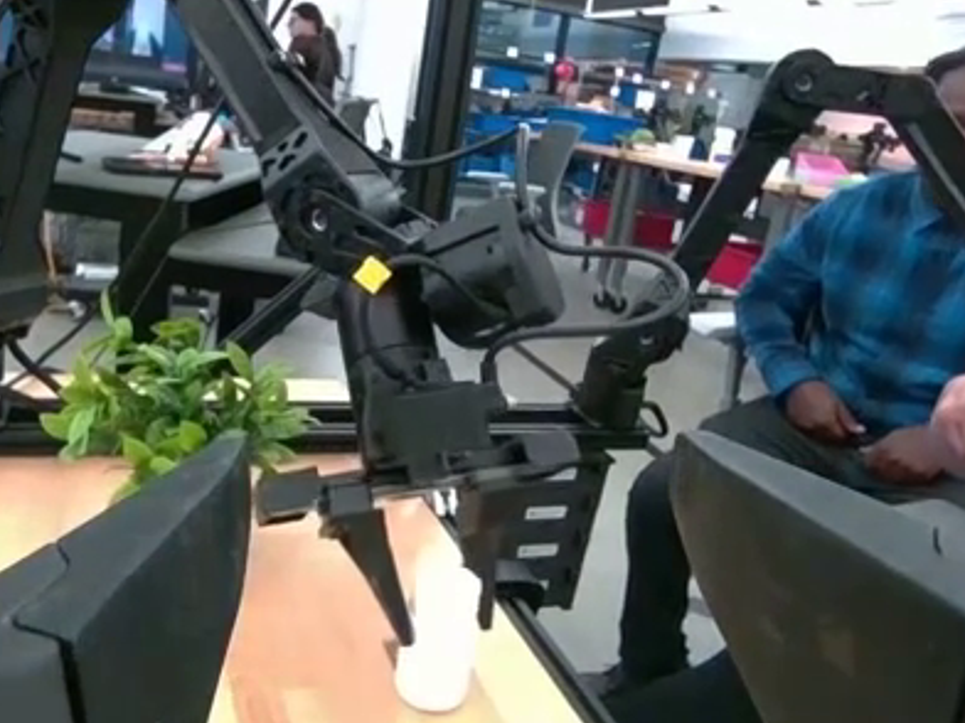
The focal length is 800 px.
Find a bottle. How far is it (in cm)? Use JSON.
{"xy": [434, 672], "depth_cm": 43.7}
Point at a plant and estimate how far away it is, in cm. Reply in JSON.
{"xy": [161, 394], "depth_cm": 46.9}
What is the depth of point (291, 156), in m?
0.445
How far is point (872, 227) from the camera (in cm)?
122.3
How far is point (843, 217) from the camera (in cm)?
128.8
